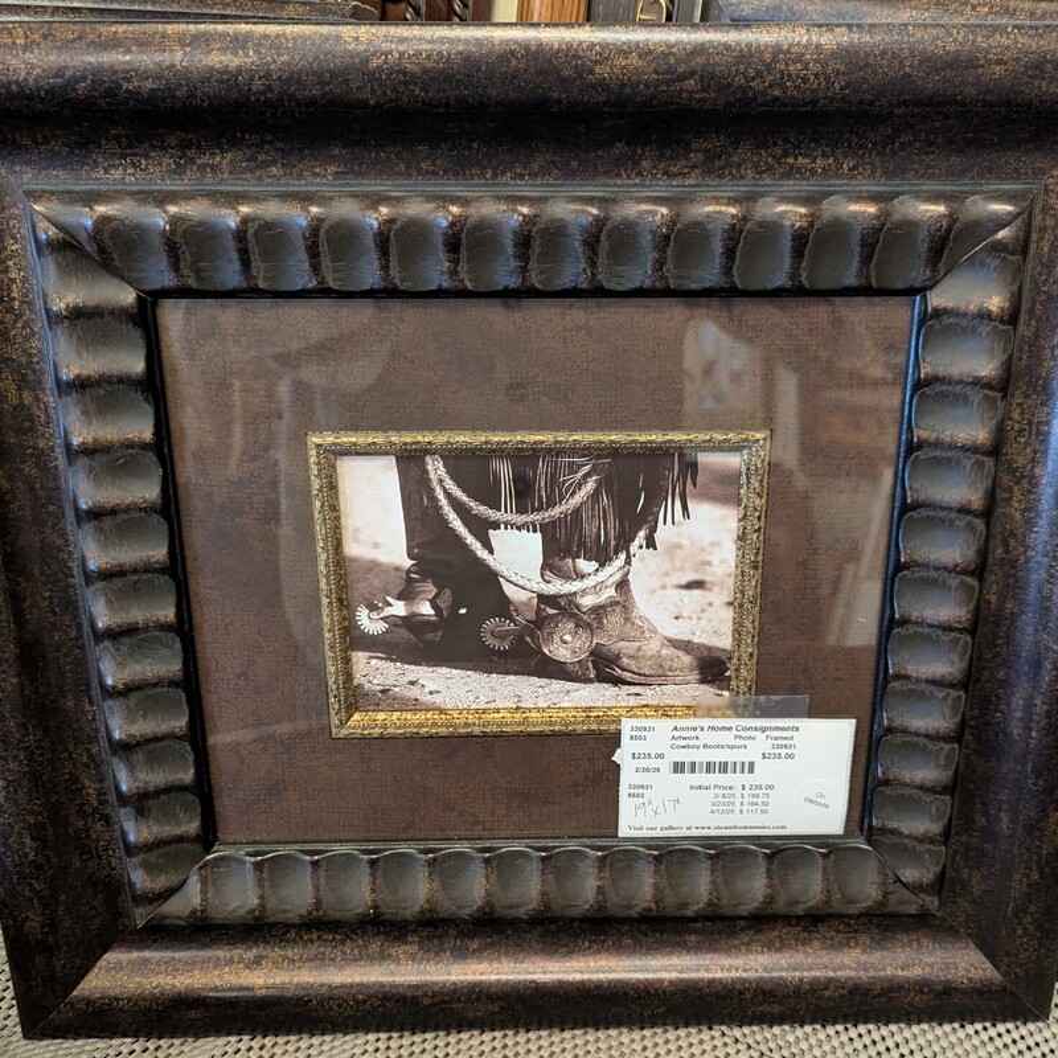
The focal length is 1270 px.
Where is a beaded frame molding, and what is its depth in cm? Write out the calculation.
Location: (529, 258)
Opposite edges: (77, 512), (989, 504)
Size in the image = √((989 - 77)² + (512 - 504)²) = 912 px
Real size ≈ 39.7 cm
Distance = focal length · real size / size in the image = 1270 · 39.7 / 912 = 55.3 cm
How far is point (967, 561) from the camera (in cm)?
56.4
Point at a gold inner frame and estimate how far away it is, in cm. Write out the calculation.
Location: (525, 443)
Opposite edges: (323, 614), (763, 538)
Size in the image = √((763 - 323)² + (614 - 538)²) = 447 px
Real size ≈ 20.3 cm
Distance = focal length · real size / size in the image = 1270 · 20.3 / 447 = 57.7 cm
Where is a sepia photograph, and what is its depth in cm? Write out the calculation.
Location: (545, 574)
Opposite edges: (343, 574), (751, 574)
Size in the image = 751 - 343 = 408 px
Real size ≈ 18.6 cm
Distance = focal length · real size / size in the image = 1270 · 18.6 / 408 = 57.9 cm
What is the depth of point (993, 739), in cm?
58.3
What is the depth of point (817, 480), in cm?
56.7
